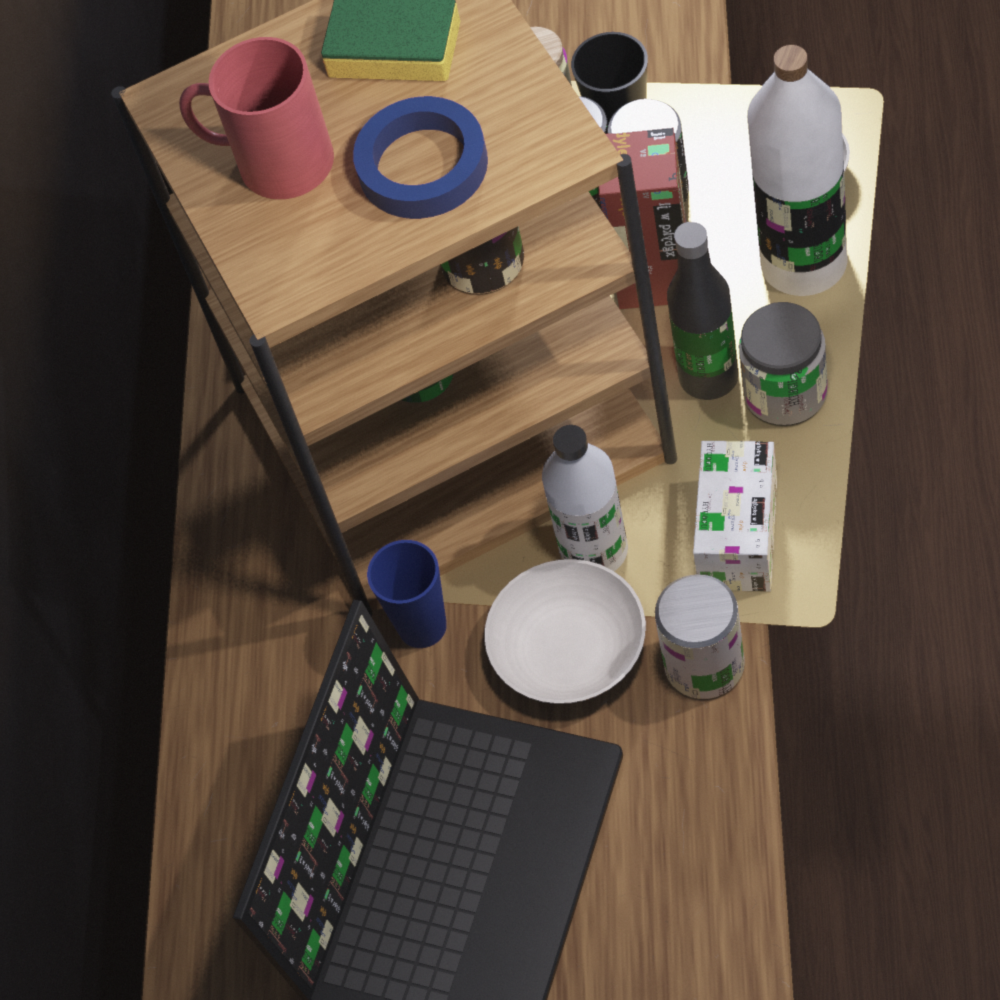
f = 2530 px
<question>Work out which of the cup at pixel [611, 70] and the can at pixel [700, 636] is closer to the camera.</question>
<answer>the can</answer>
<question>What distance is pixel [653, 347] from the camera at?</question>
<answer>2.28m</answer>
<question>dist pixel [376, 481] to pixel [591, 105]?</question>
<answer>0.50m</answer>
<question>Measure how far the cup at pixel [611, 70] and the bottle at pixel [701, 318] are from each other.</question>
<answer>0.39m</answer>
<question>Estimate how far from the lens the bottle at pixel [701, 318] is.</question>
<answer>2.37m</answer>
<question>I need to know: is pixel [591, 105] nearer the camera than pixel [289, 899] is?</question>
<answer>no</answer>
